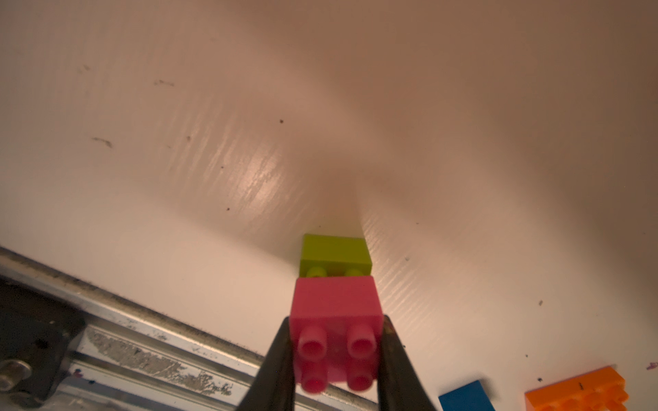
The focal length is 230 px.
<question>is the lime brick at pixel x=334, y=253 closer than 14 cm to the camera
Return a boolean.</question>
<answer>true</answer>
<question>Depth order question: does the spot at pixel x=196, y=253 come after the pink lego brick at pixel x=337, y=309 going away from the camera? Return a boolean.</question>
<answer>true</answer>
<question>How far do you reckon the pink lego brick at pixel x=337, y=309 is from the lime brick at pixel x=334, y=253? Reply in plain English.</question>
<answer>approx 3.1 cm</answer>
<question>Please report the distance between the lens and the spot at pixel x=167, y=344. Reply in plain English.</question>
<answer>It's 13.4 cm away.</answer>
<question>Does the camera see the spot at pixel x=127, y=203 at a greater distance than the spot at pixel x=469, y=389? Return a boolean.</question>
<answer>false</answer>
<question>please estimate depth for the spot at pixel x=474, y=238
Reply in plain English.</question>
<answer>The depth is 12.9 cm.</answer>
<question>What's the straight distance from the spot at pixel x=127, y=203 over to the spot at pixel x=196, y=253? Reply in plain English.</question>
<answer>3.6 cm or so.</answer>
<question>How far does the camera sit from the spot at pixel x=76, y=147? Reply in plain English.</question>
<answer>The depth is 9.5 cm.</answer>
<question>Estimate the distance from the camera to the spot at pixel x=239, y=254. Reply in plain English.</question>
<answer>Depth: 11.9 cm.</answer>
